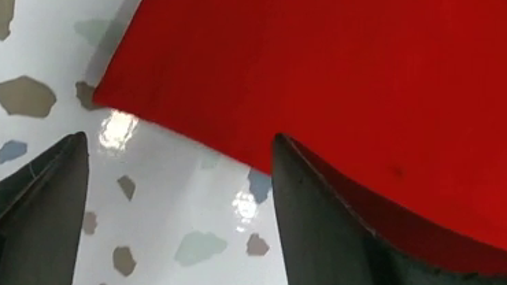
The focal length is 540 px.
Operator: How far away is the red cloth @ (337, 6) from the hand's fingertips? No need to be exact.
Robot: 7 centimeters
